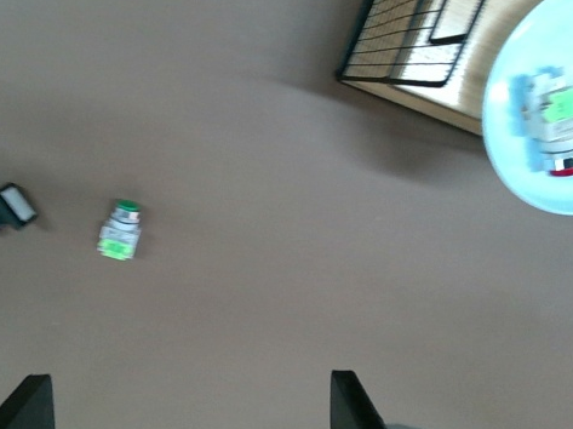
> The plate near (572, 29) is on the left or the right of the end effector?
I'd say right.
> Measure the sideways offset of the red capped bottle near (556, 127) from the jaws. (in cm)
About 26.1 cm to the right, I think.
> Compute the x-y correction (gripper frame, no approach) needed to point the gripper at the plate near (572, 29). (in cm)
The gripper should go 27.7 cm to the right and 17.9 cm up.
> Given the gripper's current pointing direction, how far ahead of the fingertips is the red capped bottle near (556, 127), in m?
Around 0.198 m to go.
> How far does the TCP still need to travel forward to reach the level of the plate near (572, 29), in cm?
Roughly 21.0 cm ahead of the tips.
